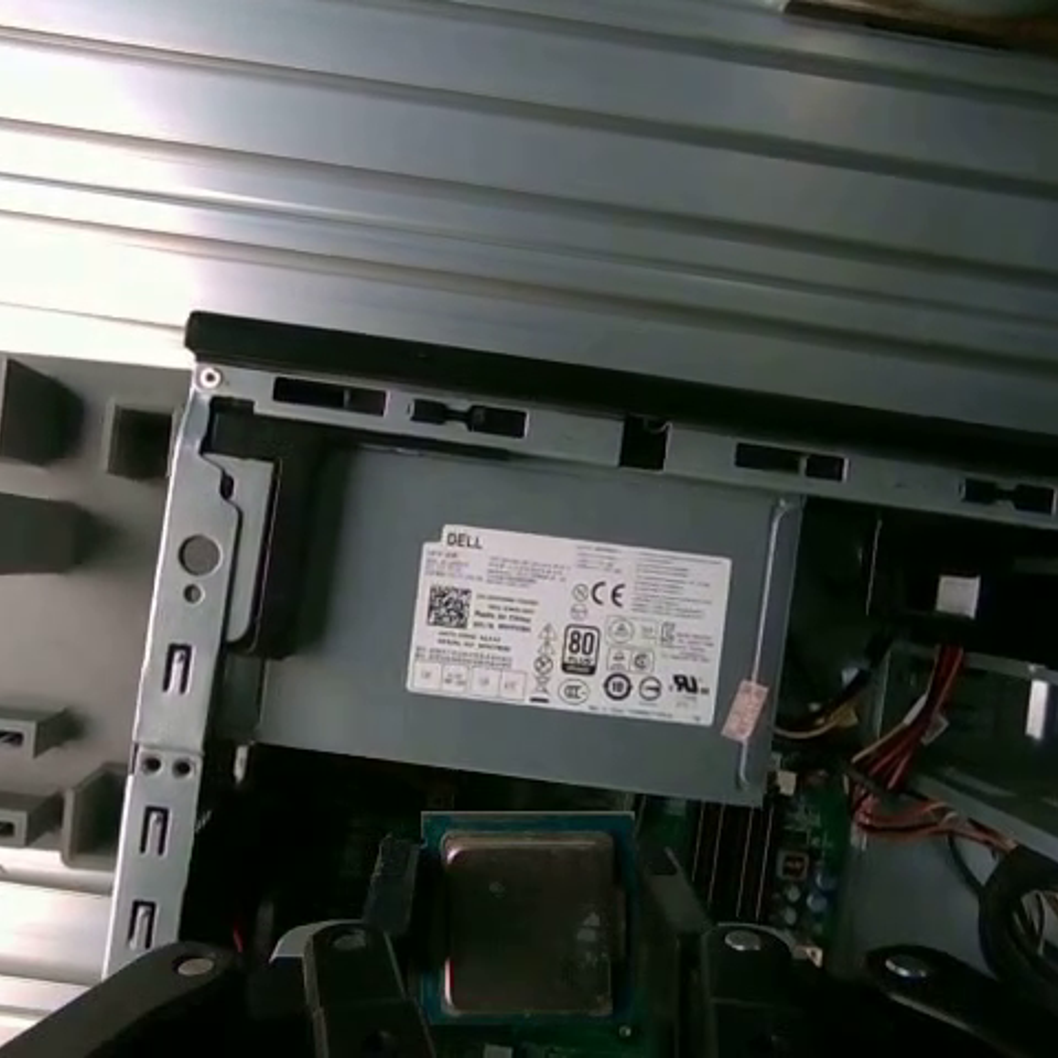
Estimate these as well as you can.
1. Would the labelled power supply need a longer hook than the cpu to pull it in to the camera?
yes
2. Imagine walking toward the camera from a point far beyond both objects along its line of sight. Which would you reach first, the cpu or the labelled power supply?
the labelled power supply
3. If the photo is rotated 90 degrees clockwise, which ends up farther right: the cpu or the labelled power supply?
the labelled power supply
